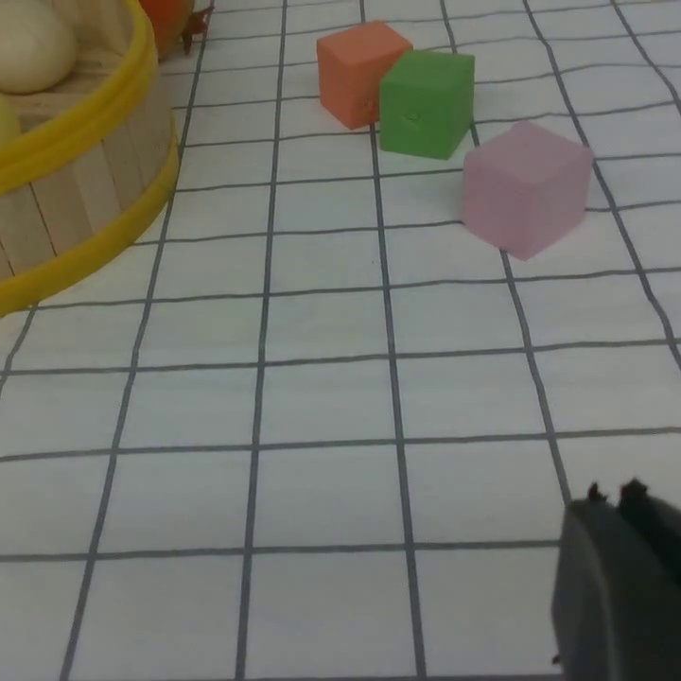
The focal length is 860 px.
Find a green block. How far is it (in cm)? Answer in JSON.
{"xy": [427, 86], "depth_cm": 37.7}
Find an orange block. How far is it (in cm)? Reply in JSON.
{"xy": [359, 53], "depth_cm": 40.9}
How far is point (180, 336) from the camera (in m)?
0.331
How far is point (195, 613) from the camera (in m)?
0.244
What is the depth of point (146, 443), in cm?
29.4
